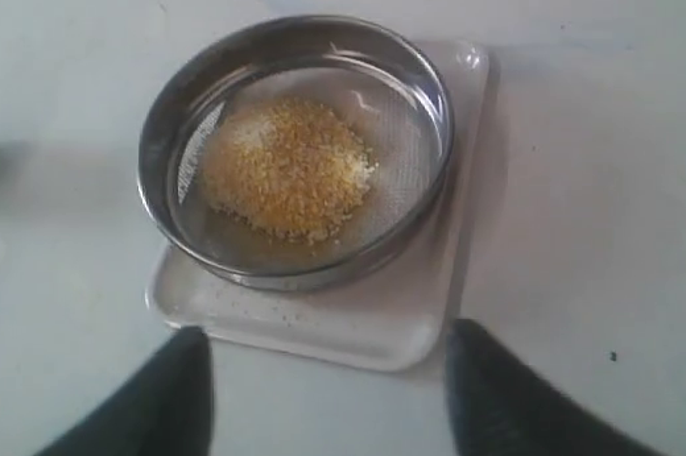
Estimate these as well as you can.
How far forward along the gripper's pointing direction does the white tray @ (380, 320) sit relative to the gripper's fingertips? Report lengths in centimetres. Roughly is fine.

23 centimetres.

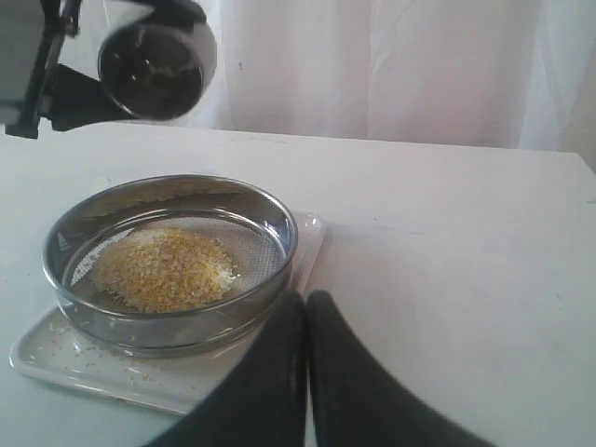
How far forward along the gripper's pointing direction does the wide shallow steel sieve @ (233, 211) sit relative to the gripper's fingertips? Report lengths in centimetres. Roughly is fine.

34 centimetres.

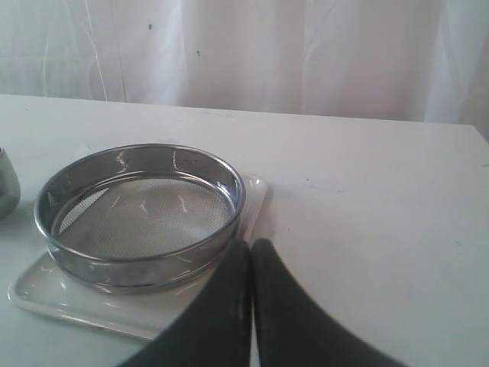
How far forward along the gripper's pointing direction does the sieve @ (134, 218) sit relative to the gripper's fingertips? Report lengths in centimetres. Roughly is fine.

27 centimetres.

